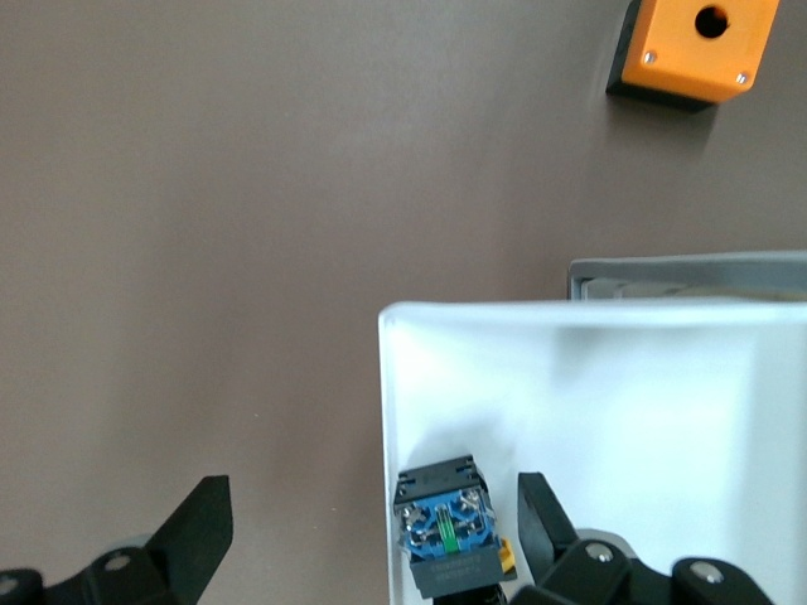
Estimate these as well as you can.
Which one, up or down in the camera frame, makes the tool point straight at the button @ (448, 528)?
Down
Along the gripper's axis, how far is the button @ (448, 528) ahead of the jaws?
0.6 cm
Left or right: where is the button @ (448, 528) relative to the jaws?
Right
